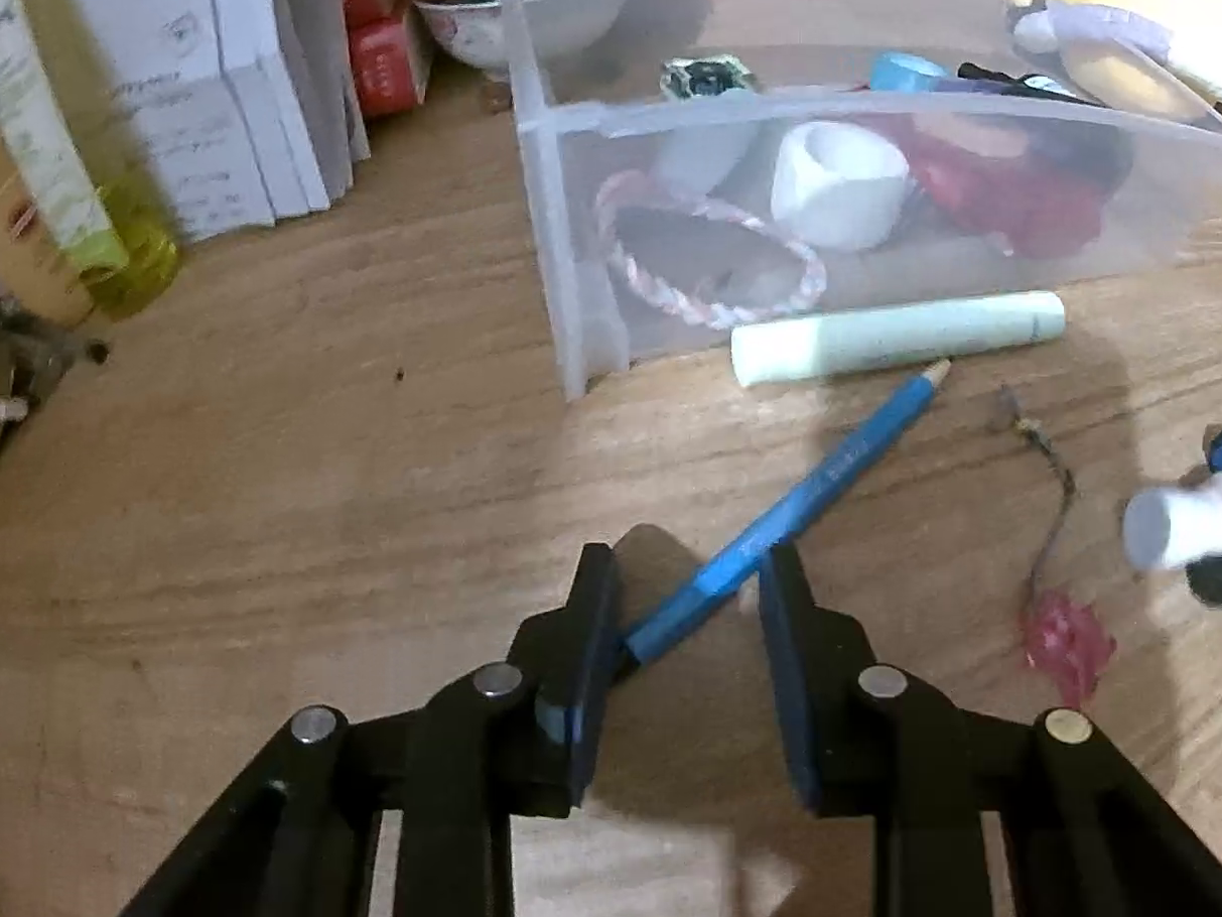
Prompt: Can you tell how far the yellow plush chick is from the camera in centimetres? Tell me briefly.
Response: I'd estimate 22.2 centimeters.

Prompt: How broad is the pale green tube in centimetres? Tell me briefly.
Response: Around 1.6 centimeters, I'd say.

Prompt: How far away does the blue pencil sit from the point where this was shot in centimetres? Tell me briefly.
Response: The blue pencil sits about 13.6 centimeters away.

Prompt: I need the actual distance from the pale green tube @ (896, 347) to the yellow plush chick @ (1147, 19), not the on-screen one. Answer in centimetres. Tell me briefly.
Response: About 29.0 centimeters, straight-line.

